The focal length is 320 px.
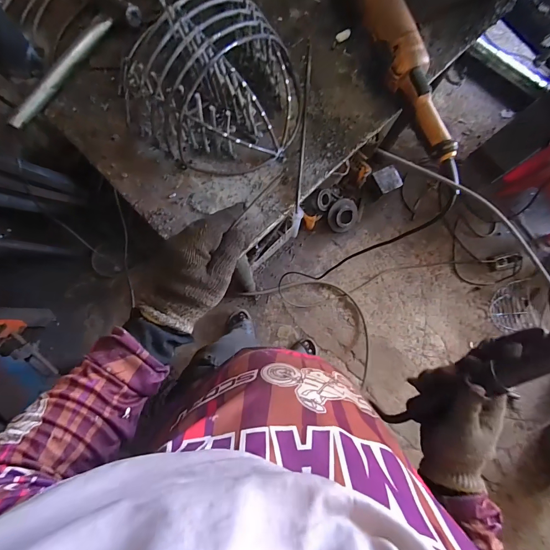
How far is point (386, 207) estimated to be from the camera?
4.527ft

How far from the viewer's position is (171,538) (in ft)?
0.471

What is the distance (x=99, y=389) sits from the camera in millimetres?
306

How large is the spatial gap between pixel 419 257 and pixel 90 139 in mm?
1269

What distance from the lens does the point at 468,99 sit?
143.9 centimetres

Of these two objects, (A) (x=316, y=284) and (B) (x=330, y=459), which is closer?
(B) (x=330, y=459)

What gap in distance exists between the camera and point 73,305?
1333mm

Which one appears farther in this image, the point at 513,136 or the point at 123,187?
the point at 513,136

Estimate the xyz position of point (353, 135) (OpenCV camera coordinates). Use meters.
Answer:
(0.117, -0.207, 0.467)

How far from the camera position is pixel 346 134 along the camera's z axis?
468mm

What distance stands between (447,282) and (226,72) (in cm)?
129.8

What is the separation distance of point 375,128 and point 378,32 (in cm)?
12.3

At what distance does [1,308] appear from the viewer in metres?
1.115

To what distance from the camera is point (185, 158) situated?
0.459 metres

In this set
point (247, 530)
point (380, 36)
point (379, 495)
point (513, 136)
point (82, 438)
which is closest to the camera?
point (247, 530)

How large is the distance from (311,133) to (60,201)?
3.550 feet

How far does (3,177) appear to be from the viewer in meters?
0.974

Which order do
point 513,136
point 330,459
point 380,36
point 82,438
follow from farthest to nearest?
point 513,136
point 380,36
point 82,438
point 330,459

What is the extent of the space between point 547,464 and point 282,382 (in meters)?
1.528

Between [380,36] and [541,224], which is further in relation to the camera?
[541,224]

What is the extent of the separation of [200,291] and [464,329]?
4.354ft

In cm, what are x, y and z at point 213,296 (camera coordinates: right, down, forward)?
(-6.9, 2.3, 35.8)

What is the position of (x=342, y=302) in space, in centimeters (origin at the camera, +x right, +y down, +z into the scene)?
(28.5, 11.3, 132.3)
